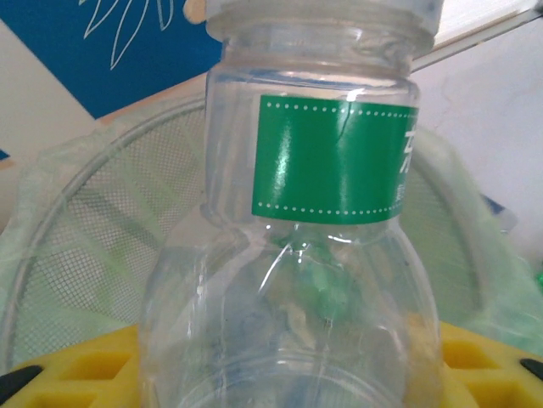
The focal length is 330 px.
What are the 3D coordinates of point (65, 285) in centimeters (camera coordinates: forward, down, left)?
(22.4, 5.5, 14.0)

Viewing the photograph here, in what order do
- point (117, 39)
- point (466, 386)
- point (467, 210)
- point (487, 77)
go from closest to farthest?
point (466, 386), point (467, 210), point (117, 39), point (487, 77)

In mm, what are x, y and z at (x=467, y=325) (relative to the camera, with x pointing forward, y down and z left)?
(145, 53, -86)

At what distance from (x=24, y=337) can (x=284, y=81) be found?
0.211m

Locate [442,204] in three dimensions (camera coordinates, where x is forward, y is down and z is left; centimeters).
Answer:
(17.9, 0.0, -9.2)

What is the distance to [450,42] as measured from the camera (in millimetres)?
607

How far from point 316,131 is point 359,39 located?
24 mm

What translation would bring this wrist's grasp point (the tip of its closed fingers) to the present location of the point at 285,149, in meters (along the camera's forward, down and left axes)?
(-0.009, -0.049, -0.002)

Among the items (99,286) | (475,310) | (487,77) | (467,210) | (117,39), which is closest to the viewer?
(475,310)

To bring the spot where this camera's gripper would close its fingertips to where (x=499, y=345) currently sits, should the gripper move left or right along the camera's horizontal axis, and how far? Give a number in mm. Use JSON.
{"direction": "right", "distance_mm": 45}

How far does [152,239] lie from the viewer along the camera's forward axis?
0.989 feet

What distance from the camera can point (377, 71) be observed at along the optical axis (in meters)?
0.082

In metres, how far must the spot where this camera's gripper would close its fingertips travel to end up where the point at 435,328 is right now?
0.041

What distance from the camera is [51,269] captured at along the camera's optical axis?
21.3 cm

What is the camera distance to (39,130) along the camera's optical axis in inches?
17.30

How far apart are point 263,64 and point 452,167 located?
13.5 centimetres

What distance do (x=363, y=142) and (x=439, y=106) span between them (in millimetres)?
544

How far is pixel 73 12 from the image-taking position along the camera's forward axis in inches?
13.62

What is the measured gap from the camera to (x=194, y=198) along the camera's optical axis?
30.6cm

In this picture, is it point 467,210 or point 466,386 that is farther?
point 467,210

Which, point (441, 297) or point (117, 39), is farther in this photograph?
point (117, 39)

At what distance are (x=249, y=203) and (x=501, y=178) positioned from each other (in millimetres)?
509

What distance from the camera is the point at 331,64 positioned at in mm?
81

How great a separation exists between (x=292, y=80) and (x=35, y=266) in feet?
0.673

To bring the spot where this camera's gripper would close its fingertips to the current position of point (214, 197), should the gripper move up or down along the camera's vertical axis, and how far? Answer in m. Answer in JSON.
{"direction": "up", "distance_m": 0.037}

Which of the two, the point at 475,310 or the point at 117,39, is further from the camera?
the point at 117,39

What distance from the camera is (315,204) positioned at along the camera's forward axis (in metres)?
0.085
